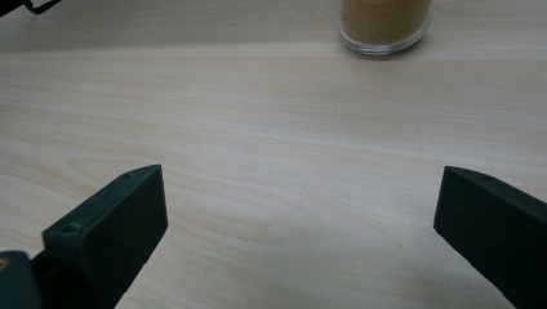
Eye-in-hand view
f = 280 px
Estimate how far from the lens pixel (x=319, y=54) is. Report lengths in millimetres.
About 183 millimetres
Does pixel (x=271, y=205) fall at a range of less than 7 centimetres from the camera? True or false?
False
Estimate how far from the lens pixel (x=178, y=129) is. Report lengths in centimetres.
About 16.9 centimetres
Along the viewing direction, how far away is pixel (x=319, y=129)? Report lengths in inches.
About 5.6 inches
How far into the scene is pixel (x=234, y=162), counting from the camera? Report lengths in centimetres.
About 14.2 centimetres
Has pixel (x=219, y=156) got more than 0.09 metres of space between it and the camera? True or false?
True
